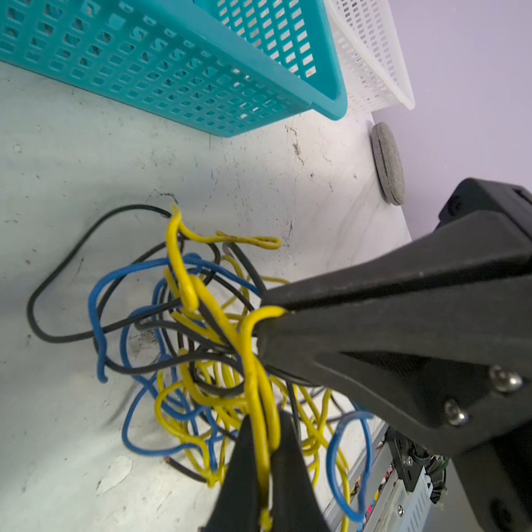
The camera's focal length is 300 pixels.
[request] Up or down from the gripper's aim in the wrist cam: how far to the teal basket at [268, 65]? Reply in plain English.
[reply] In the eye-in-hand camera, the up/down gap between the gripper's aim and the teal basket is 10.4 centimetres up.
